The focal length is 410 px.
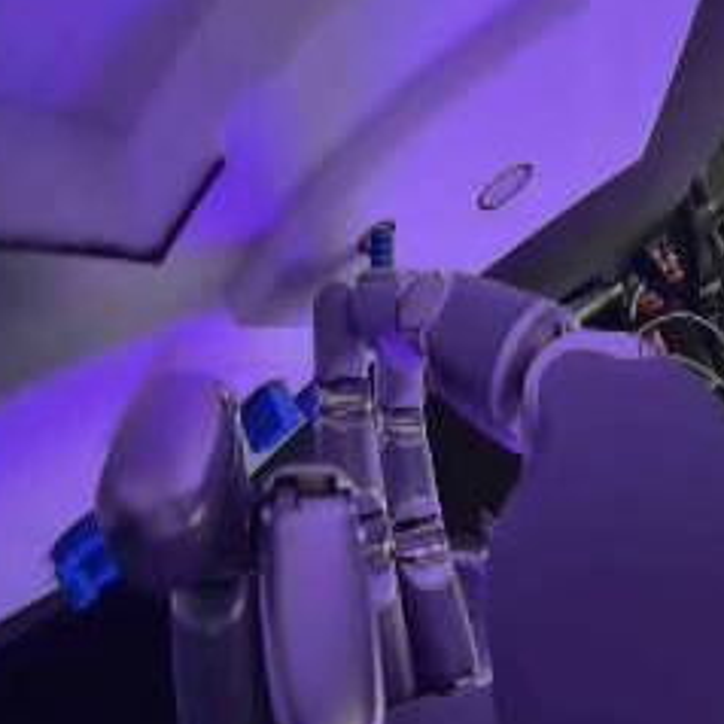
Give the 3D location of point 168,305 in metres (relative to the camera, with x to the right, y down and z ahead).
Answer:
(-0.050, -0.013, 0.104)

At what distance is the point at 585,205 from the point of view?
23.8cm

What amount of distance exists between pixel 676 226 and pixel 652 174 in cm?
30.9

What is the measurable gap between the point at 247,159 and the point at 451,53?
0.046 meters

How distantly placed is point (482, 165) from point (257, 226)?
69 millimetres

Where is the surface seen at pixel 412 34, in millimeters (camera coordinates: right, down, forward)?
(7, -52, 73)

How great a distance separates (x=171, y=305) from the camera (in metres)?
0.105

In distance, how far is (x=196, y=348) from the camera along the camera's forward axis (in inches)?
5.01

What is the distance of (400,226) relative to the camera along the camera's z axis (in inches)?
5.09

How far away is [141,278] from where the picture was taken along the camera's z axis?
0.295ft

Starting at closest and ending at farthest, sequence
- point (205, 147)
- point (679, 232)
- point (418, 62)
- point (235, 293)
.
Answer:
point (205, 147)
point (418, 62)
point (235, 293)
point (679, 232)

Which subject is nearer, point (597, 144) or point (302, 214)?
point (302, 214)

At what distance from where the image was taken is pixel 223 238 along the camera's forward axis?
97 mm

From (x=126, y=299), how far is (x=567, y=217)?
24.6 centimetres

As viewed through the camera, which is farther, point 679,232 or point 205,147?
point 679,232

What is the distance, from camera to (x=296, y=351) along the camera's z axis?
173 millimetres

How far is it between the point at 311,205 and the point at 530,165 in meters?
0.086

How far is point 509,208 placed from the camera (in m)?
0.167

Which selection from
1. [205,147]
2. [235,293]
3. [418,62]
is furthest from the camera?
[235,293]

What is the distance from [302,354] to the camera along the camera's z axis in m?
0.179

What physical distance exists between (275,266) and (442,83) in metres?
0.056

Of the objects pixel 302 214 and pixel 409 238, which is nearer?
pixel 302 214

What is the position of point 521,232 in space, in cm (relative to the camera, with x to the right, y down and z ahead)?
(8.7, -6.1, 21.9)
